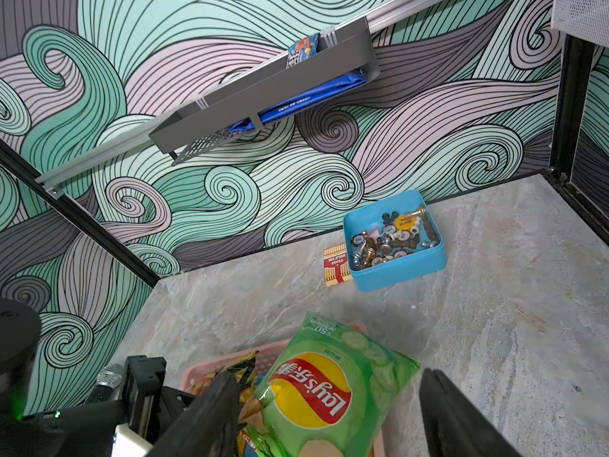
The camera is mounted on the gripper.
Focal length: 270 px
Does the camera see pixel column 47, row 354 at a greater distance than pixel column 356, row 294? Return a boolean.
True

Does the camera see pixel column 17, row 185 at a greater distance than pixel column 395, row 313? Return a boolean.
True

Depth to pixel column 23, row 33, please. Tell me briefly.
Pixel column 23, row 33 lies at roughly 545 mm from the camera.

